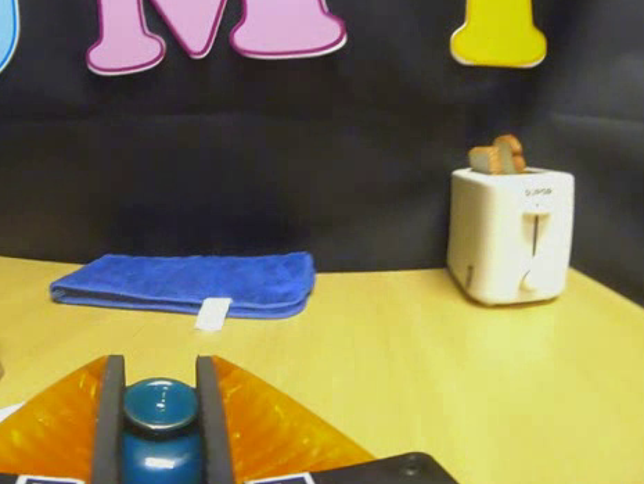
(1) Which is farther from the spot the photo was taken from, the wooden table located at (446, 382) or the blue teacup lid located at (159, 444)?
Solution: wooden table
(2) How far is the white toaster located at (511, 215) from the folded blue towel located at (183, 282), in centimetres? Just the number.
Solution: 44.6
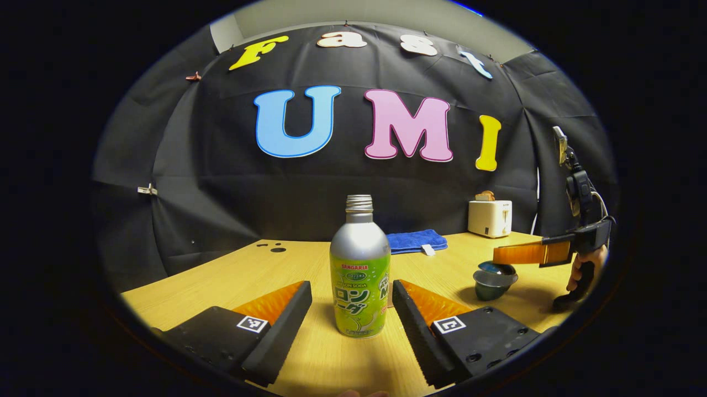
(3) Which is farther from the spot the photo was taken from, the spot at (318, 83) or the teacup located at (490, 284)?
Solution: spot at (318, 83)
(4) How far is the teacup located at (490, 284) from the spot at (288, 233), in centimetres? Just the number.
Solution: 61.8
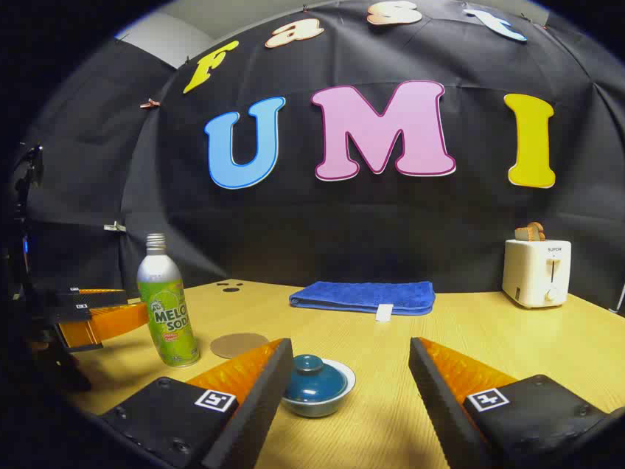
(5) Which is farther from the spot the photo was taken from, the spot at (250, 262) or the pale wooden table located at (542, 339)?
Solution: spot at (250, 262)
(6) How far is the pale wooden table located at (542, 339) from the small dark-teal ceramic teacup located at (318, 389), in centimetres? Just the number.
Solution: 36.6
